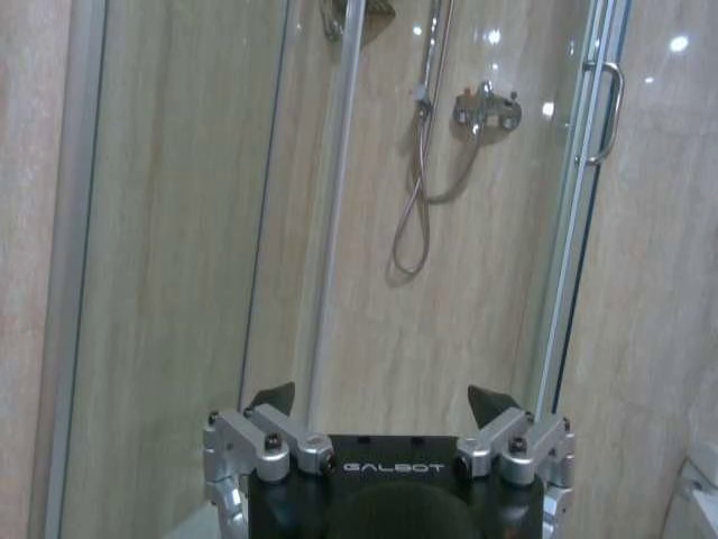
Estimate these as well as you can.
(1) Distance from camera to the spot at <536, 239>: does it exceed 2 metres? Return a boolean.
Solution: False
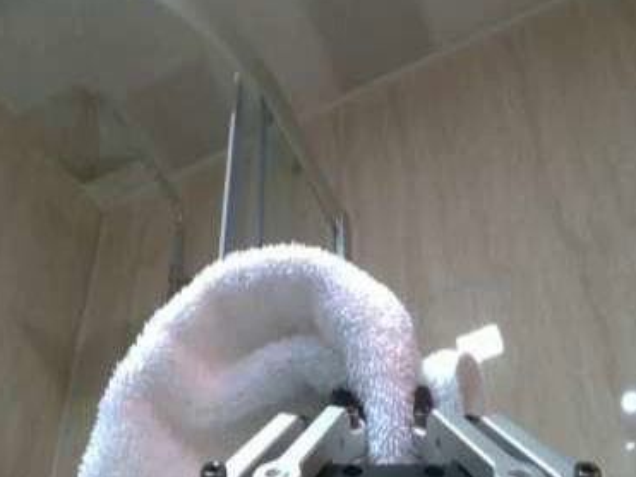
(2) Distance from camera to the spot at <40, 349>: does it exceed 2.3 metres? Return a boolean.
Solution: False
